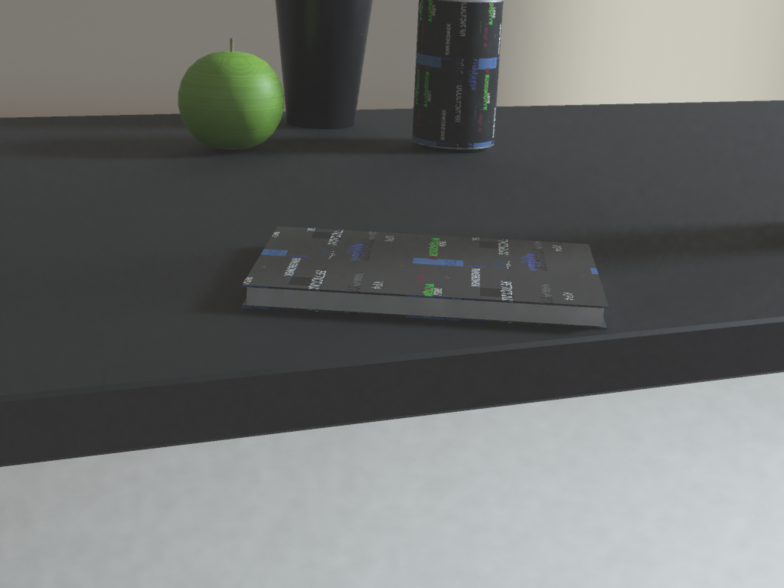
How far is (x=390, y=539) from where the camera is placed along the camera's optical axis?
2337 millimetres

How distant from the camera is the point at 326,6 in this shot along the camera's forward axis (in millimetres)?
1080

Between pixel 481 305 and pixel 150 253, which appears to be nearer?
pixel 481 305

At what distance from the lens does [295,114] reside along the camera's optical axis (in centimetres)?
112.4

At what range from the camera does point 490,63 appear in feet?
3.376

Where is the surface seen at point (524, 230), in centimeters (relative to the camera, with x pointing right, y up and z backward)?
(8.1, 3.9, -80.8)

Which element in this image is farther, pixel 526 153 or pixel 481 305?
pixel 526 153

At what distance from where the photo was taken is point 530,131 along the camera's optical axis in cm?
115.8

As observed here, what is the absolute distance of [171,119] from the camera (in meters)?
1.138

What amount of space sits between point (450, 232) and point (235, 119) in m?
0.252

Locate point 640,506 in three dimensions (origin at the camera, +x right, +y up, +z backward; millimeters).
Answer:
(471, -403, -2509)

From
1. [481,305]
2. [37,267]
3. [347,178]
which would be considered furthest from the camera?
[347,178]

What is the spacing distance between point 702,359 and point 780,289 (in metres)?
0.091

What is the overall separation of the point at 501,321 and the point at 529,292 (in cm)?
2.2

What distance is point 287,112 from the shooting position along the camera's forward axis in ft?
3.722

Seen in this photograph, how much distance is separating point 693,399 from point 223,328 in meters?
2.599

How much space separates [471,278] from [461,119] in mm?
395

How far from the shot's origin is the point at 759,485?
8.607ft

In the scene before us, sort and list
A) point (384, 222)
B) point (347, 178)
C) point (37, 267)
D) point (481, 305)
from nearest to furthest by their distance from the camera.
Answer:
point (481, 305)
point (37, 267)
point (384, 222)
point (347, 178)

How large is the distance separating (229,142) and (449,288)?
0.396m

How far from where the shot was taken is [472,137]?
1.038 m

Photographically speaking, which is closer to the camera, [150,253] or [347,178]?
[150,253]

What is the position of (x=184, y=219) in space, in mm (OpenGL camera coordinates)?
(-125, 45, -797)
